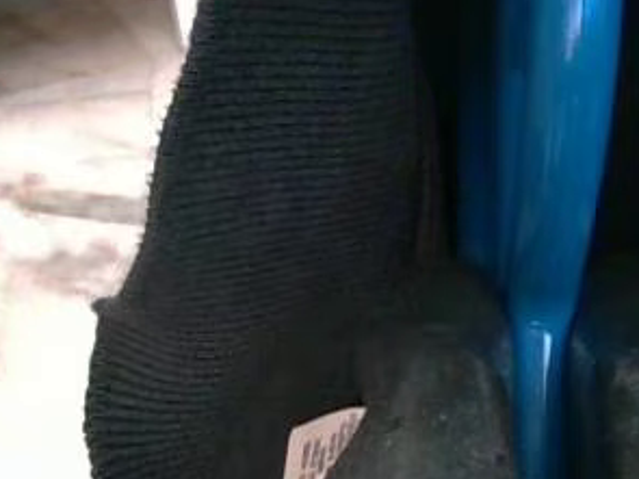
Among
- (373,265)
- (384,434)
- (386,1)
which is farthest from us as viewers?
(373,265)

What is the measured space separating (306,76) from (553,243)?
0.031m

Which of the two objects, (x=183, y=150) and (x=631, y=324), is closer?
(x=631, y=324)

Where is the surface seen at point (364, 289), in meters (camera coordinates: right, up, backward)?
(0.006, -0.007, -0.113)

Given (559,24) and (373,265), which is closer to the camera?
(559,24)

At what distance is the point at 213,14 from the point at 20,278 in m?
1.019

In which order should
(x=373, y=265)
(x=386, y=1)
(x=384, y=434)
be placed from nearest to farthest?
(x=384, y=434) → (x=386, y=1) → (x=373, y=265)

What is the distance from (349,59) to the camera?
9.1 centimetres

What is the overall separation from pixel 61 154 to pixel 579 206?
1169mm

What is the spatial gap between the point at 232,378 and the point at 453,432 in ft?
0.185

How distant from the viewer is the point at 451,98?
0.100 m

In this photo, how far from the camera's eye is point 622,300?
8.0cm

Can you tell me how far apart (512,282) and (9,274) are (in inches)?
40.96

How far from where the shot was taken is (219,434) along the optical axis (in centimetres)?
12.0

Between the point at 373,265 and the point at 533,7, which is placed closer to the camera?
the point at 533,7

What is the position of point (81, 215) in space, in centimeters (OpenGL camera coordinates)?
(-28.4, 2.7, -111.2)

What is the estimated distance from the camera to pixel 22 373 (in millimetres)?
962

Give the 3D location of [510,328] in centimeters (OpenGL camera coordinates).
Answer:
(1.8, -0.9, -8.2)

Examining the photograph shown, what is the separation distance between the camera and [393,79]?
94 mm

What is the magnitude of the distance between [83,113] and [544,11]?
1.228 m

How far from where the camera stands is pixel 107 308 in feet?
0.368

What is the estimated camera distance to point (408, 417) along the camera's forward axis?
0.217 feet

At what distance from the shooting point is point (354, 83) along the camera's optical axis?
0.304 ft
